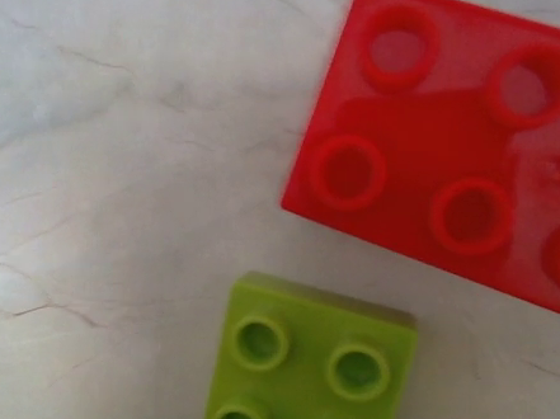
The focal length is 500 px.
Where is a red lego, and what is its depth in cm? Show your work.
Position in the image: (481, 142)
Edges: (469, 278), (559, 29)
Size in the image = √((559 − 469)² + (278 − 29)²) = 265 px
Physical size ≈ 3.0 cm
Distance from the camera = focal length × physical size ÷ size in the image = 500 × 3.0 ÷ 265 = 5.7 cm
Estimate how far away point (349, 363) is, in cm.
8.1
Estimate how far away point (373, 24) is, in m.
0.061
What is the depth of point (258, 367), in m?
0.083
